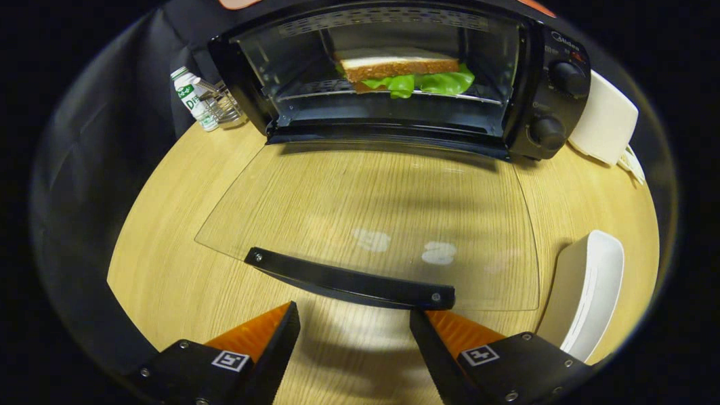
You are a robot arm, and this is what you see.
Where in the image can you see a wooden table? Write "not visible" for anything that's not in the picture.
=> (180,268)
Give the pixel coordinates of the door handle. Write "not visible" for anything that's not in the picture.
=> (349,280)
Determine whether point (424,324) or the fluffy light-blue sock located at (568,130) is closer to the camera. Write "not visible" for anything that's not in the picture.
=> not visible
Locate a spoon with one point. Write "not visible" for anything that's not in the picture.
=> not visible
